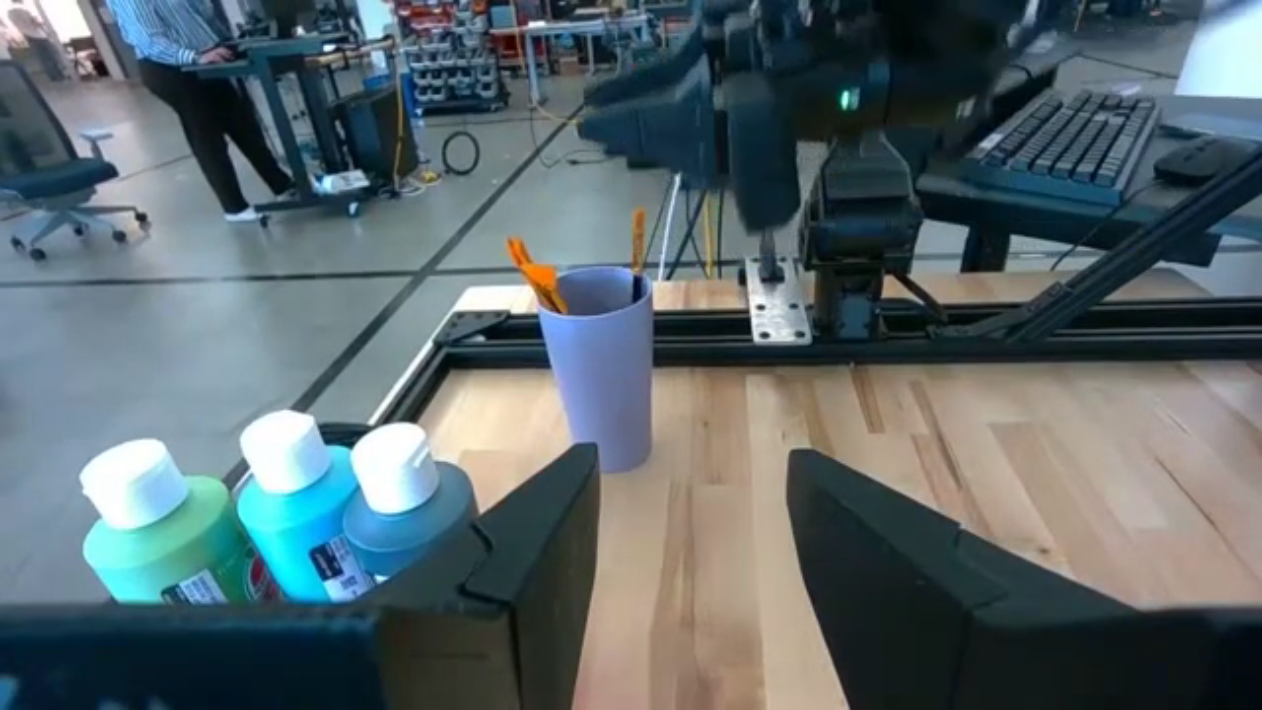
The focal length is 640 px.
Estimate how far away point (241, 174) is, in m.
4.169
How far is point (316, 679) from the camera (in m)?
0.036
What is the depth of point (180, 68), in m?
3.280
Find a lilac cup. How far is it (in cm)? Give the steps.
Location: (596, 369)
Opposite edges: (551, 369), (651, 369)
Apparent size = 651 - 551 = 100 px
True size: about 6.7 cm
Depth = focal length * true size / apparent size = 640 * 6.7 / 100 = 42.9 cm
